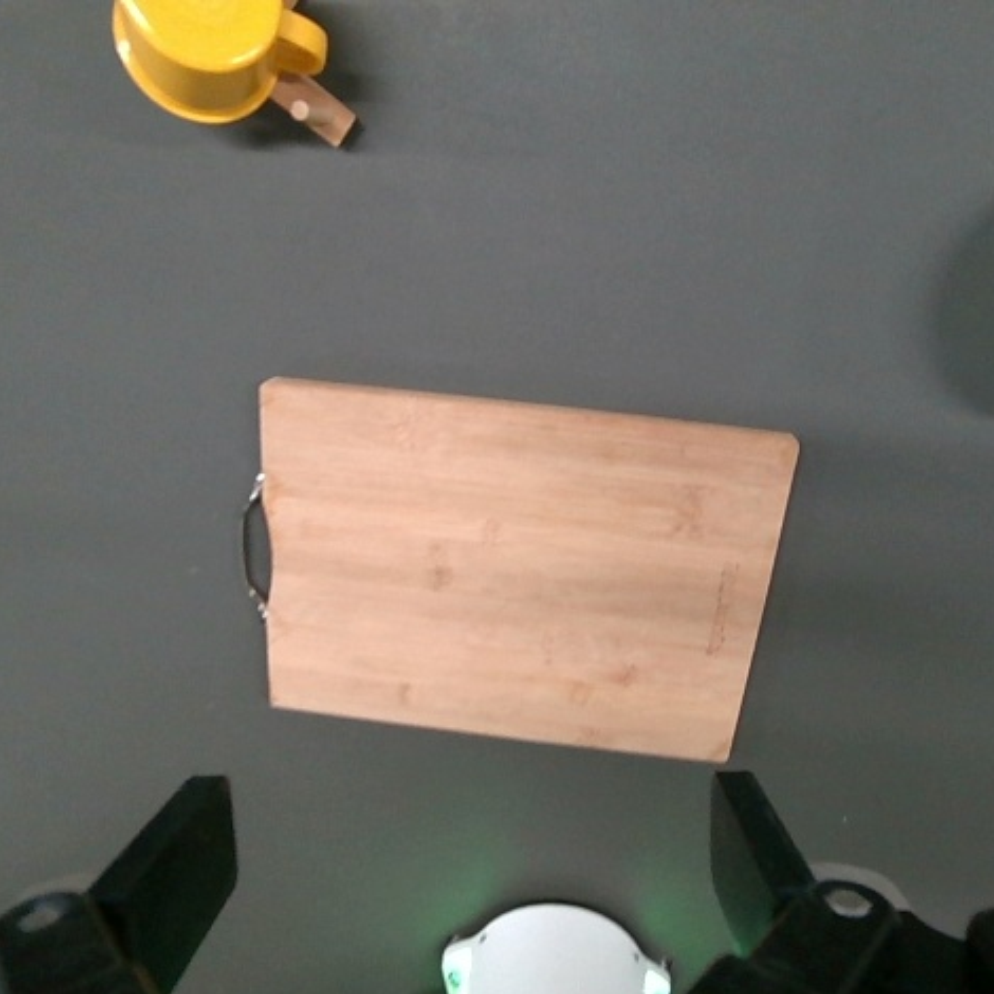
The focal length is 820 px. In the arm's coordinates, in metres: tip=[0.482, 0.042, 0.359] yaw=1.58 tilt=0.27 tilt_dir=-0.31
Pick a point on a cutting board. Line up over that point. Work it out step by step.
Cutting board: at (500, 569)
Where the gripper would land: (559, 420)
Error right in the image ≈ -0.038 m
Error up in the image ≈ -0.100 m
Image right, in the arm's axes = (cos(yaw), sin(yaw)) = (cos(1.58), sin(1.58)) = (-0.009, 1.000)
Image up, in the arm's axes = (-sin(yaw), cos(yaw)) = (-1.000, -0.009)
Move = error right × image right + error up × image up = -0.038 × (-0.009, 1.000) + (-0.100) × (-1.000, -0.009) = (0.100, -0.037) m
New position = tip + move = (0.482, 0.042) + (0.100, -0.037) = (0.582, 0.005) m
Length of the move = √(0.100² + (-0.037)²) = 0.107 m
Lined up to begin with (within 0.02 m)? 0.107 ≥ 0.02, so no
